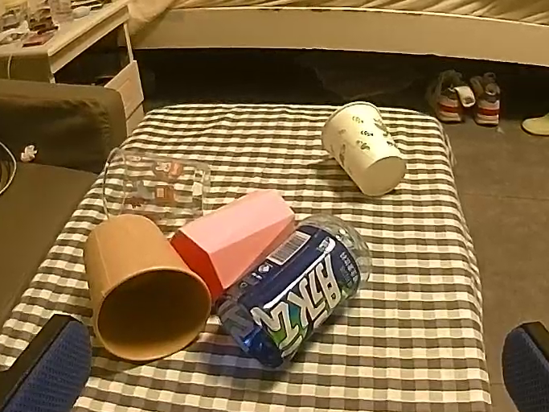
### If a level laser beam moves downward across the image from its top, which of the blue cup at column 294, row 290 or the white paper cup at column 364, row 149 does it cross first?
the white paper cup

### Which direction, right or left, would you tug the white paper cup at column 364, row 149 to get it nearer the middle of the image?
left

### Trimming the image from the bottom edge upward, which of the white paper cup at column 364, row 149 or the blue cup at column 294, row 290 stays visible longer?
the white paper cup

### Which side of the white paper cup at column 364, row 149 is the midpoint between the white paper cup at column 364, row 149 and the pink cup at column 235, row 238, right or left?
left

